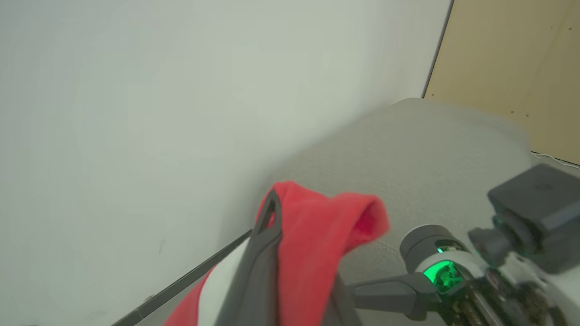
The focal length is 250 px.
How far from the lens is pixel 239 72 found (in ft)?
1.82

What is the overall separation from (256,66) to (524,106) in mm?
1626

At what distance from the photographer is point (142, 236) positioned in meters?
0.53

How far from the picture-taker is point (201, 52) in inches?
18.50

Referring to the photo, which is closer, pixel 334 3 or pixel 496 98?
pixel 334 3

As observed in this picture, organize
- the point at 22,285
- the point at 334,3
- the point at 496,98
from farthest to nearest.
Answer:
the point at 496,98 > the point at 334,3 > the point at 22,285

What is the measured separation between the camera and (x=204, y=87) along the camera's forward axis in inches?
19.82

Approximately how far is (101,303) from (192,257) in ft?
0.71

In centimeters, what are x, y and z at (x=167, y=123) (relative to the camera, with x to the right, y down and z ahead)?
(-23.6, -7.5, 47.5)

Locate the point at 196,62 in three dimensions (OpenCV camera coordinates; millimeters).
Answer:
(-179, -194, 471)

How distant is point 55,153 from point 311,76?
2.056 ft

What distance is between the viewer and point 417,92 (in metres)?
1.82

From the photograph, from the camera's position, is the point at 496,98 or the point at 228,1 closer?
the point at 228,1

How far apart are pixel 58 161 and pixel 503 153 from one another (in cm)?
101.9

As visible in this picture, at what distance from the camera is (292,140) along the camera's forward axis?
0.82m

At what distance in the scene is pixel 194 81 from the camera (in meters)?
0.48

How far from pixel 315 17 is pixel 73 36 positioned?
0.55 m

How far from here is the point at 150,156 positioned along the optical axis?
1.558ft

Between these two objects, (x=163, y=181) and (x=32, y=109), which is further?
(x=163, y=181)

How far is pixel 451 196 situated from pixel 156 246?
25.62 inches

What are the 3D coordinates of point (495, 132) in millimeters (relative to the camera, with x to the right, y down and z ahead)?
(703, -106, 832)

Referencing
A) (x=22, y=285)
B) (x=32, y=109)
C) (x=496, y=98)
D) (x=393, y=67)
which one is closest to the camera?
(x=32, y=109)

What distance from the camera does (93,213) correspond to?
43.2 centimetres
